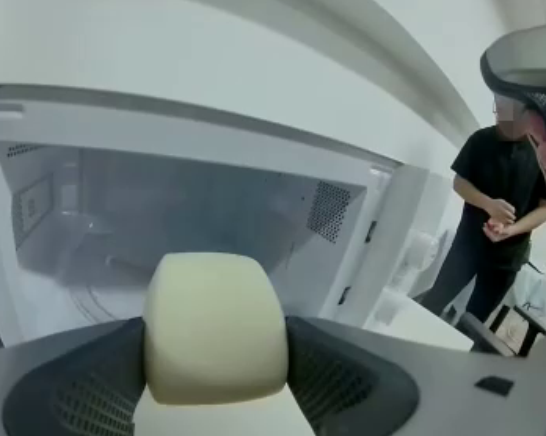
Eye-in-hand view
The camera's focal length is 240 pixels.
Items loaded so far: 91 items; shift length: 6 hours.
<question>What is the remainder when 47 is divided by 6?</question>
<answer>The remainder is 5.</answer>
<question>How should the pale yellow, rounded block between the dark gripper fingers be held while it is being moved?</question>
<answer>Gently but securely, without crushing it.</answer>
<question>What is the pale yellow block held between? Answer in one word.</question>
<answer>Fingers</answer>
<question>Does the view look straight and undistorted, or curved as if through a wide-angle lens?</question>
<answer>It looks curved, as if taken through a wide-angle lens.</answer>
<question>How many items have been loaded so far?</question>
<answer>So far, 91 items have been loaded.</answer>
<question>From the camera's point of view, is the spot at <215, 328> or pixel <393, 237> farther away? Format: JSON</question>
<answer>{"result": "pixel <393, 237>"}</answer>
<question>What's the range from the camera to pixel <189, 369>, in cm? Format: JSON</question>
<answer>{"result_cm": 6.8}</answer>
